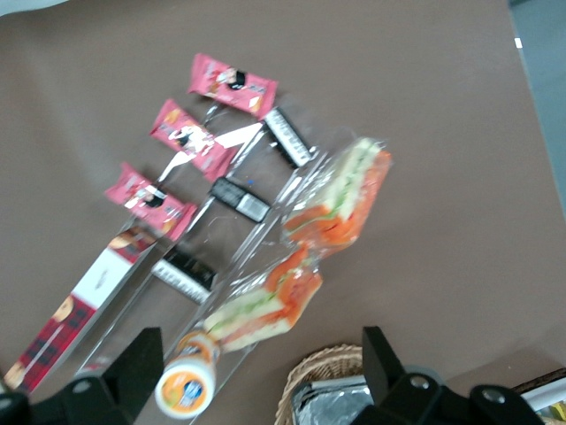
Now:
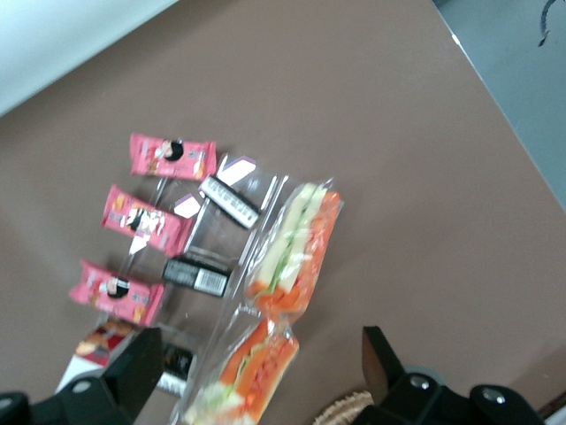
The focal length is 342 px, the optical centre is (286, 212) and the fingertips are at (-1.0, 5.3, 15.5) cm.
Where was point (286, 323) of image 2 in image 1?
[316, 258]
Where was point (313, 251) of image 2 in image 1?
[366, 196]
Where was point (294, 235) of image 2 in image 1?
[353, 177]
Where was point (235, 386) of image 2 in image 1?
[276, 294]
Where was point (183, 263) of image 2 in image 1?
[232, 184]
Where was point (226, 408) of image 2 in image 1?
[262, 313]
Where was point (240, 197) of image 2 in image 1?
[299, 136]
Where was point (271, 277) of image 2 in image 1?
[333, 206]
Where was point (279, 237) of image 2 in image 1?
[339, 176]
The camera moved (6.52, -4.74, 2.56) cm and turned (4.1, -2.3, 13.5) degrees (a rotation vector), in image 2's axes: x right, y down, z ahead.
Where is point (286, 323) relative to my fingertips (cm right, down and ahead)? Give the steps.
In image 1: (316, 258)
Lens distortion: small
Corrected for the turn = (316, 258) rotated by (-4.1, 2.3, -13.5) degrees = (343, 273)
Disparity in x = 343 - 286 = 57 px
Pixels from centre = 343 - 286 = 57 px
Depth = (focal length · move right - pixels from centre · move ahead) / disparity = (342 · 6.52 - 57 · 2.56) / 57 = (2229.84 - 145.92) / 57 = 2083.92 / 57 = 36.6 cm
Right of the camera = (x - centre x) · depth / focal length = (286 - 286) · 36.6 / 342 = 0.0 cm
Down from the camera = (y - centre y) · depth / focal length = (323 - 212) · 36.6 / 342 = 11.9 cm
From the fingertips = (right, down, depth) - fingertips = (0.0, 11.9, 36.6) - (-1.0, 5.3, 15.5) = (1.0, 6.6, 21.1) cm
Between the fingers? no
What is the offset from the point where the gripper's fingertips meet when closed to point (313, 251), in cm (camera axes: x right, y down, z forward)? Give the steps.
In image 1: (366, 196)
Lens distortion: small
Corrected for the turn = (366, 196) rotated by (-4.1, 2.3, -13.5) degrees = (377, 200)
Disparity in x = 377 - 313 = 64 px
Pixels from centre = 377 - 286 = 91 px
Depth = (focal length · move right - pixels from centre · move ahead) / disparity = (342 · 6.52 - 91 · 2.56) / 64 = (2229.84 - 232.96) / 64 = 1996.88 / 64 = 31.2 cm
Right of the camera = (x - centre x) · depth / focal length = (313 - 286) · 31.2 / 342 = 2.5 cm
Down from the camera = (y - centre y) · depth / focal length = (251 - 212) · 31.2 / 342 = 3.6 cm
From the fingertips = (right, down, depth) - fingertips = (2.5, 3.6, 31.2) - (-1.0, 5.3, 15.5) = (3.5, -1.7, 15.7) cm
Between the fingers? no
